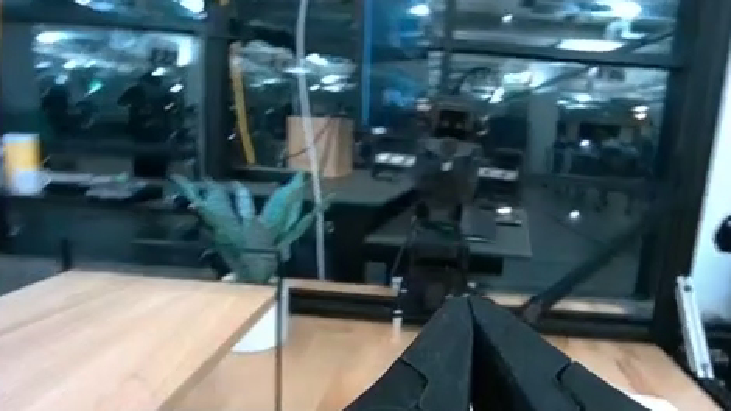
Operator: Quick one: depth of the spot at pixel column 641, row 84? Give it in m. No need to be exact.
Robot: ~2.4 metres
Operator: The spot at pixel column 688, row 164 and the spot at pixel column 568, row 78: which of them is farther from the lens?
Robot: The spot at pixel column 568, row 78
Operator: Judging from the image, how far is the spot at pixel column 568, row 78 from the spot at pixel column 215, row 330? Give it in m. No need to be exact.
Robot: ~2.4 metres
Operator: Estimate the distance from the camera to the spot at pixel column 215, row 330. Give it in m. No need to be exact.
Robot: ~0.4 metres
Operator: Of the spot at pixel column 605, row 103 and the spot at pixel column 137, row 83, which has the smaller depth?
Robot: The spot at pixel column 605, row 103
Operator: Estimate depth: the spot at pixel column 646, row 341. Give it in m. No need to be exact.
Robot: ~0.8 metres
